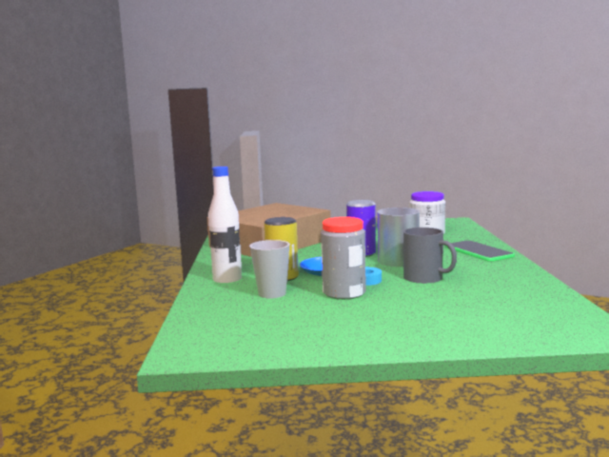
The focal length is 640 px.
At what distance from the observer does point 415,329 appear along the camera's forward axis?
1.008m

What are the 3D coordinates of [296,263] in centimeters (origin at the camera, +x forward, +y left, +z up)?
(129.3, 1.6, -7.0)

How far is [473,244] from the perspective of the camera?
149.5cm

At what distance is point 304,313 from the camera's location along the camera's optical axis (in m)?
1.099

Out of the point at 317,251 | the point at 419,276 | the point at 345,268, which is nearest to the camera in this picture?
the point at 345,268

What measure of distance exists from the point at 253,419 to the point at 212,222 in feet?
5.138

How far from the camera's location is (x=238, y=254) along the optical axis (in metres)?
1.298

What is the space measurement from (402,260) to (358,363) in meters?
0.496

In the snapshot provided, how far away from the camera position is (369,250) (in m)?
1.445

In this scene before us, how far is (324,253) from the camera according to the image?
45.74 inches

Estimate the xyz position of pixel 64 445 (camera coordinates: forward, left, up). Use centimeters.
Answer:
(248.0, 93.5, -84.3)

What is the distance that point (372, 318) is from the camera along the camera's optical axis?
106.4 centimetres

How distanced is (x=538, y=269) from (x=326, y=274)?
0.458 metres

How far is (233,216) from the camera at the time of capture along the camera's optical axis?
50.19 inches

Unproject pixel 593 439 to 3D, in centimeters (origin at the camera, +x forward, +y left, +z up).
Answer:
(238.5, -108.1, -78.9)

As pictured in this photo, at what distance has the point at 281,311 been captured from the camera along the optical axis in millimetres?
1112

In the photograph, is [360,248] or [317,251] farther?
[317,251]

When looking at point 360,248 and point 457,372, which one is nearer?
point 457,372

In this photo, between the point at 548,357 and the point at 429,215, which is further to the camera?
the point at 429,215

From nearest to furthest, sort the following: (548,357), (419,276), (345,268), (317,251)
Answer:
1. (548,357)
2. (345,268)
3. (419,276)
4. (317,251)

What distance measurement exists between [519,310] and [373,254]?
442 millimetres

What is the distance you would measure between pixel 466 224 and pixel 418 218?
43.7 cm

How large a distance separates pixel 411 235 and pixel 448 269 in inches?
3.80
